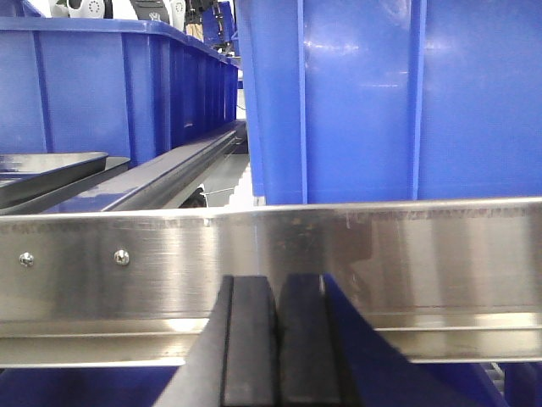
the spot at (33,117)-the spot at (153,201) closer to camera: the spot at (153,201)
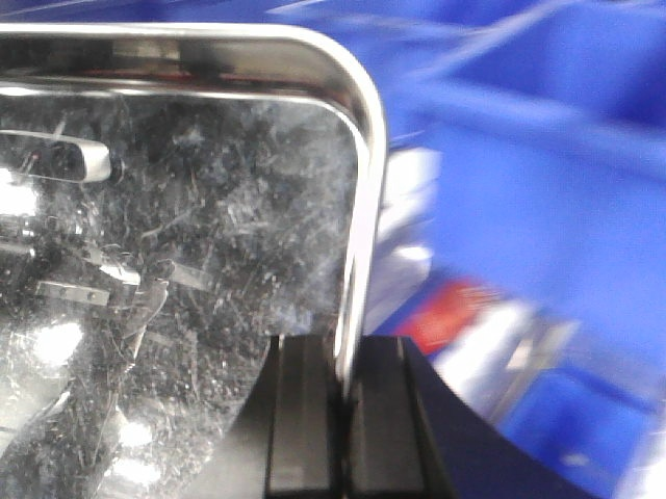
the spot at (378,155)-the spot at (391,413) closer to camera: the spot at (391,413)
